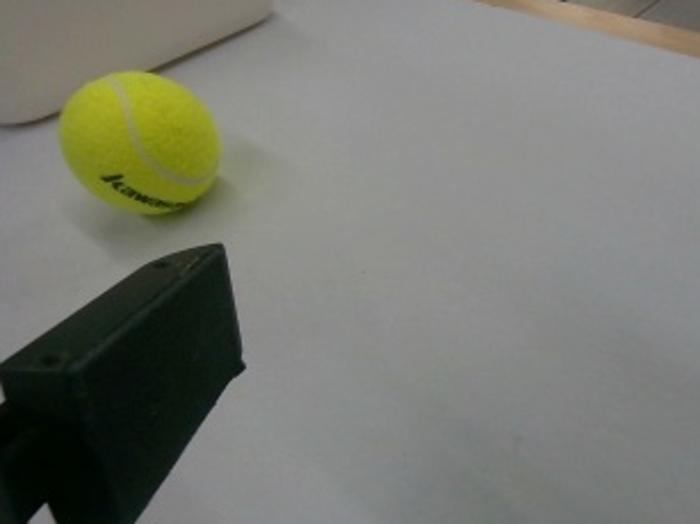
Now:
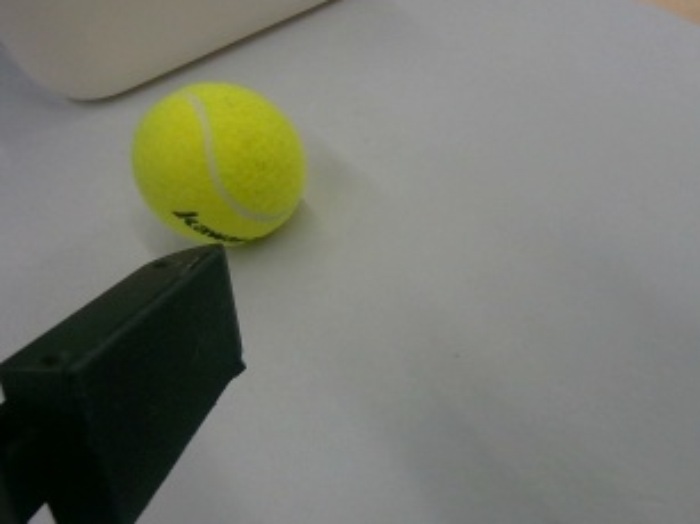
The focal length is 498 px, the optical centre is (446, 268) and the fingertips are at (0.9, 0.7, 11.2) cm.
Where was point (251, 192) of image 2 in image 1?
[170, 153]
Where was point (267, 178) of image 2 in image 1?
[184, 142]
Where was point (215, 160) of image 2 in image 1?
[135, 126]
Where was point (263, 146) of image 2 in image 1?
[178, 115]
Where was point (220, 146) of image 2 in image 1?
[138, 114]
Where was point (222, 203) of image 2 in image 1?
[144, 164]
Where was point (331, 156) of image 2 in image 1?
[247, 144]
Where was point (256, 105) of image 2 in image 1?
[169, 85]
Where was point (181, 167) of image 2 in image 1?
[104, 133]
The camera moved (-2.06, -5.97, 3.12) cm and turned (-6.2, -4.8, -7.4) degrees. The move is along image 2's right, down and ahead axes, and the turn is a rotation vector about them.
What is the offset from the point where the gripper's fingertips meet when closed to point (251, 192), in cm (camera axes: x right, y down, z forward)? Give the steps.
In image 1: (170, 153)
Lens distortion: small
Without the rotation = (170, 153) rotated by (6.2, 4.8, 7.4) degrees = (234, 68)
Shift in y = 68 - 192 = -124 px
Pixels from centre = 68 - 268 = -200 px
Depth = (focal length * move down - pixels from centre * move ahead) / shift = (498 * (-5.97) - (-200) * 3.12) / (-124) = (-2973.06 - (-624)) / (-124) = -2349.06 / (-124) = 18.9 cm
Right of the camera = (x - centre x) * depth / focal length = (251 - 446) * 18.9 / 498 = -7.4 cm
Down from the camera = (y - centre y) * depth / focal length = (192 - 268) * 18.9 / 498 = -2.9 cm
From the fingertips = (right, down, depth) - fingertips = (-7.4, -2.9, 18.9) - (0.9, 0.7, 11.2) = (-8.3, -3.6, 7.7) cm
Is that point where the fingertips would close? no
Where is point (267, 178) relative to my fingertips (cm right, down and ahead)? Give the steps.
In image 1: (184, 142)
Lens distortion: small
Without the rotation = (184, 142) rotated by (6.2, 4.8, 7.4) degrees = (248, 59)
Shift in y = 59 - 178 = -119 px
Pixels from centre = 59 - 268 = -209 px
Depth = (focal length * move down - pixels from centre * move ahead) / shift = (498 * (-5.97) - (-209) * 3.12) / (-119) = (-2973.06 - (-652.08)) / (-119) = -2320.98 / (-119) = 19.5 cm
Right of the camera = (x - centre x) * depth / focal length = (267 - 446) * 19.5 / 498 = -7.0 cm
Down from the camera = (y - centre y) * depth / focal length = (178 - 268) * 19.5 / 498 = -3.5 cm
From the fingertips = (right, down, depth) - fingertips = (-7.0, -3.5, 19.5) - (0.9, 0.7, 11.2) = (-7.9, -4.2, 8.3) cm
Is that point where the fingertips would close? no
